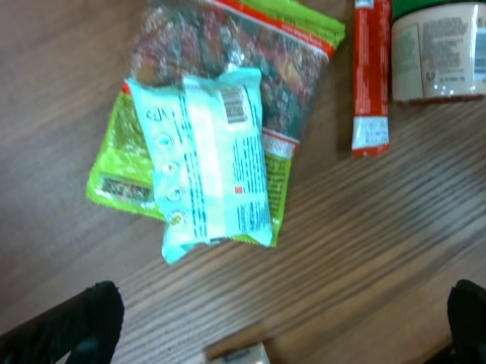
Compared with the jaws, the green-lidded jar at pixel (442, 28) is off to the right.
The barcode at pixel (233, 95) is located 5.8 inches from the end effector's fingertips.
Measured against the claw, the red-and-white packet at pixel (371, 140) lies right.
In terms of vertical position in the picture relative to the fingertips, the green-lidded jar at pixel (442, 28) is further up.
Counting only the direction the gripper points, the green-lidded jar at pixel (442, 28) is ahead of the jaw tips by 6.4 inches.
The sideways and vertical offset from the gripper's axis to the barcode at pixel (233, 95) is 1.3 inches to the left and 1.2 inches up.
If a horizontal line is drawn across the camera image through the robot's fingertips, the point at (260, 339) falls below it.
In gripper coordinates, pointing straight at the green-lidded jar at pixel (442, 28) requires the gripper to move up.
